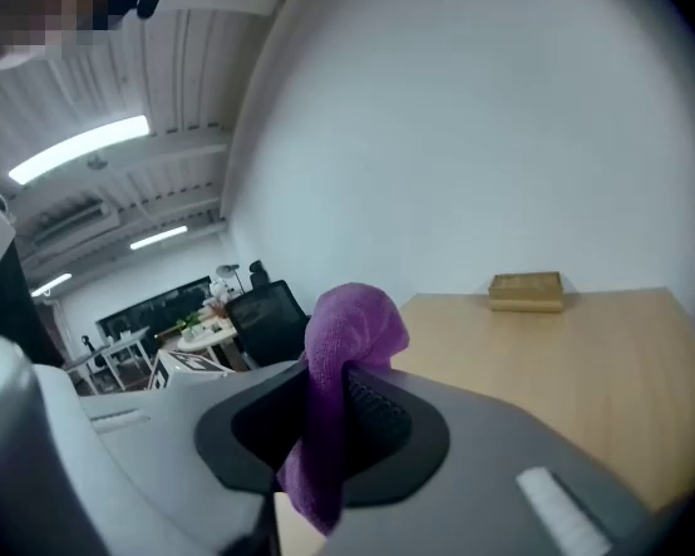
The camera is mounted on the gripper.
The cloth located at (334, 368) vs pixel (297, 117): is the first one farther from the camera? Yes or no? No
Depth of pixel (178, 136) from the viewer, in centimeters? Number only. 127.1
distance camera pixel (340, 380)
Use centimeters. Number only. 9.7
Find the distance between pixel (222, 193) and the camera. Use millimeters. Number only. 2611
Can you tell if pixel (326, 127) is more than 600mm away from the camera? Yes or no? Yes
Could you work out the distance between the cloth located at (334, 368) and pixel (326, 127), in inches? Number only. 45.2
